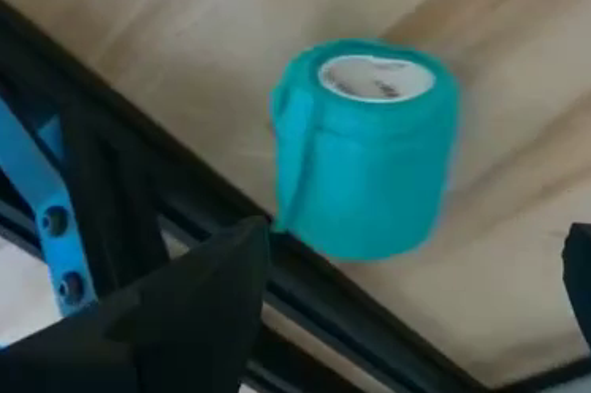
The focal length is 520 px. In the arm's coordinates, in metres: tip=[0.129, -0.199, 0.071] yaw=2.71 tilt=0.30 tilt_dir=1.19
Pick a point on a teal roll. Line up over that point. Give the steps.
Teal roll: at (366, 95)
Spot straight below the gripper: (404, 143)
Gap right in the picture ~ -0.010 m
Gap up in the picture ~ 0.007 m
Picture right, in the arm's axes = (cos(yaw), sin(yaw)) = (cos(2.71), sin(2.71)) = (-0.908, 0.418)
Picture up, in the arm's axes = (-sin(yaw), cos(yaw)) = (-0.418, -0.908)
Move = gap right * picture right + gap up * picture up = -0.010 * (-0.908, 0.418) + 0.007 * (-0.418, -0.908) = (0.006, -0.011) m
Goal = tip + move = (0.129, -0.199) + (0.006, -0.011) = (0.135, -0.210) m
Length of the move = sqrt(0.006**2 + (-0.011)**2) = 0.013 m
Lined up to begin with (within 0.02 m)? 0.013 < 0.02, so yes
